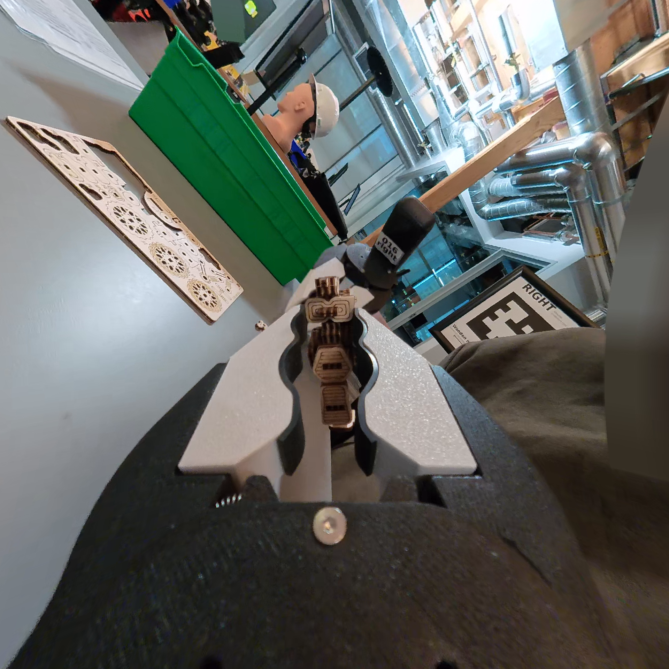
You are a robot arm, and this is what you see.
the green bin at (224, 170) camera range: 35.2 cm
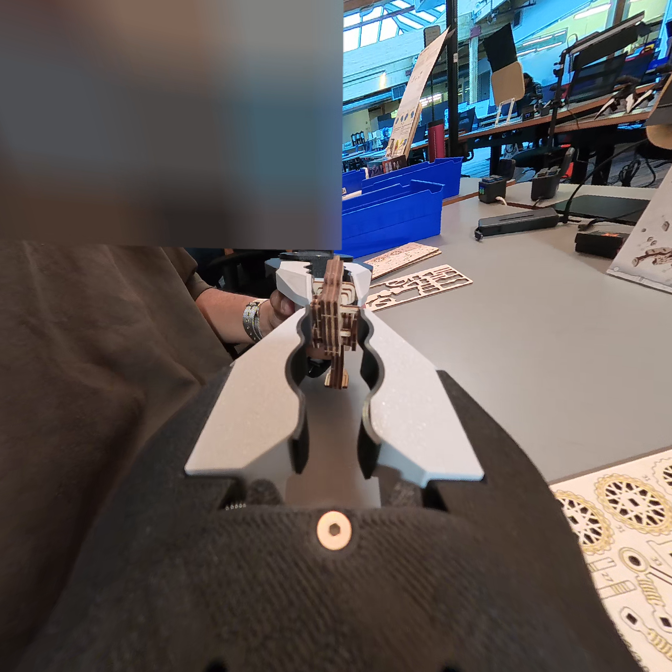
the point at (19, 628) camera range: 11.7 cm
